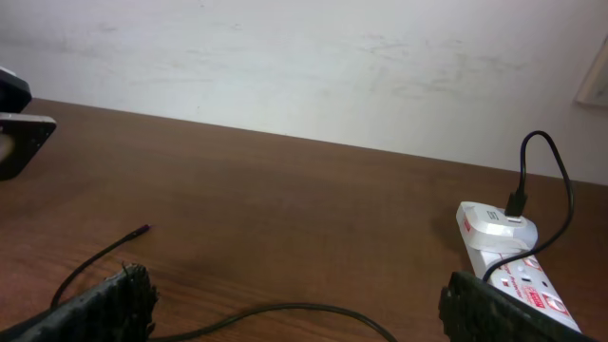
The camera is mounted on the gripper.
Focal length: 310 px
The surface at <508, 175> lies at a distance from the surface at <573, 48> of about 23 centimeters.
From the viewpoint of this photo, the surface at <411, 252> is 36 centimeters away.
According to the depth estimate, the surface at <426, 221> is 42 centimeters from the camera.
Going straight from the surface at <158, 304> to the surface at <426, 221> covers 34 centimeters.
